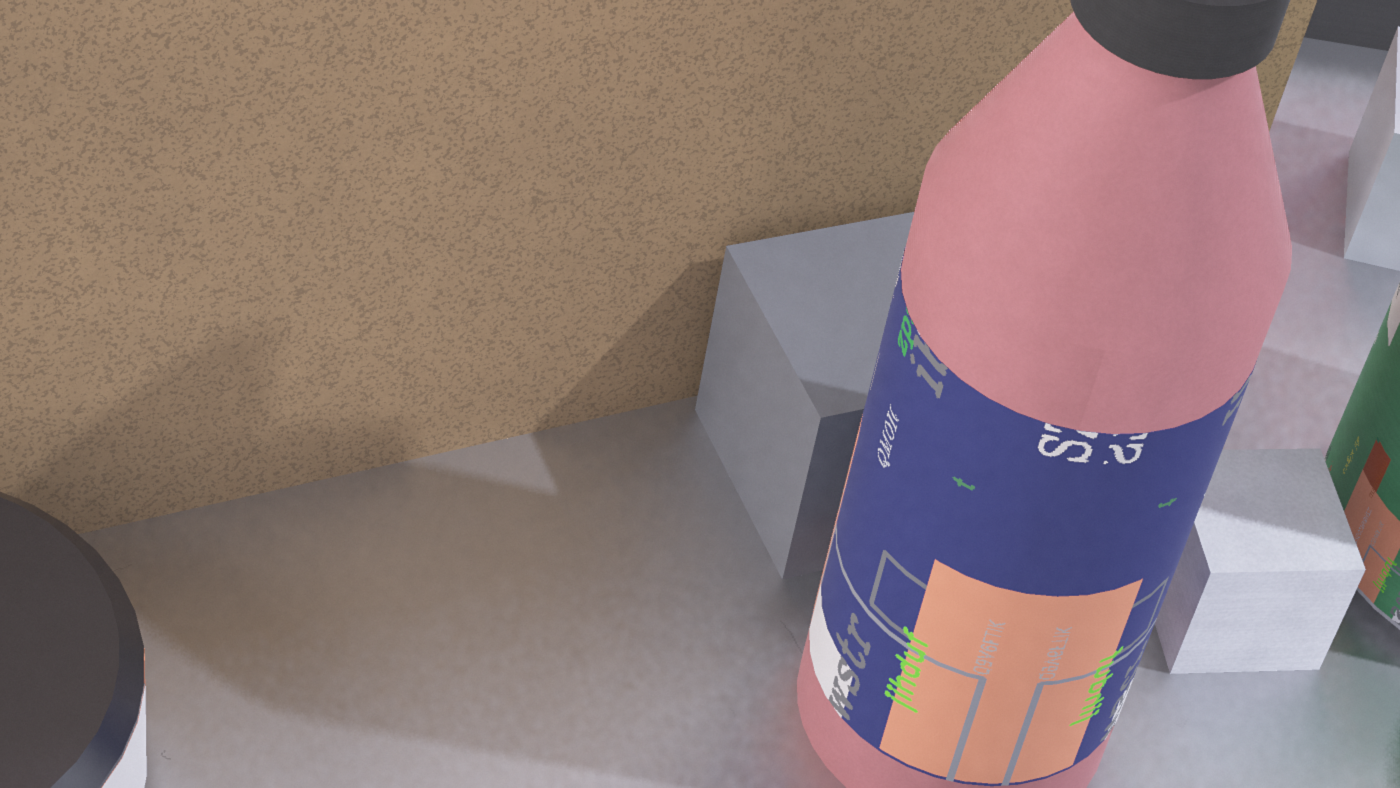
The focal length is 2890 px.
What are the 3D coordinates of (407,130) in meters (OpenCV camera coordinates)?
(-0.049, -0.044, 0.487)

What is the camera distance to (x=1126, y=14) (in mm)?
396

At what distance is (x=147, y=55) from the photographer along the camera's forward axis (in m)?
0.452

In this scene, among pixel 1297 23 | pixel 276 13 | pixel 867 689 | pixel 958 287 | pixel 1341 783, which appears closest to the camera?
pixel 958 287

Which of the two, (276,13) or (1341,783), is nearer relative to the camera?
(276,13)

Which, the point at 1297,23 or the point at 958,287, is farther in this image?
the point at 1297,23

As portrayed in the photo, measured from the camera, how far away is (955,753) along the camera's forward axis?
1.608ft

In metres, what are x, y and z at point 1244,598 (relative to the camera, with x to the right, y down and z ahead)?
(0.099, 0.037, 0.524)

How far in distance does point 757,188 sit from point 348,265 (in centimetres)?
7.9

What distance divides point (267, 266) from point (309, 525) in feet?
0.198

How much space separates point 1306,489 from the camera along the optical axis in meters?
0.535

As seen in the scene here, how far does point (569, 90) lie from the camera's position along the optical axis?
1.626 feet

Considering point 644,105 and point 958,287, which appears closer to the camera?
point 958,287

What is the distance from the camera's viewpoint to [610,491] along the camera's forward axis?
1.808 ft

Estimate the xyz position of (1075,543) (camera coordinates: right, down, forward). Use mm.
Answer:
(58, 23, 450)

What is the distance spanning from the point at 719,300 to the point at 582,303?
27 mm

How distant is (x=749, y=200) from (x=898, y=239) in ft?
0.099

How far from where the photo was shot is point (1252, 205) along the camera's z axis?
419 millimetres

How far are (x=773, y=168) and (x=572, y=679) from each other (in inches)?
3.95

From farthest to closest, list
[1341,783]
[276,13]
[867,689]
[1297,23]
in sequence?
1. [1297,23]
2. [1341,783]
3. [867,689]
4. [276,13]

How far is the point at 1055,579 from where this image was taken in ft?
1.496

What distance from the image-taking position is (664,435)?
0.563 metres

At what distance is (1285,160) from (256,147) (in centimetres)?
26.5
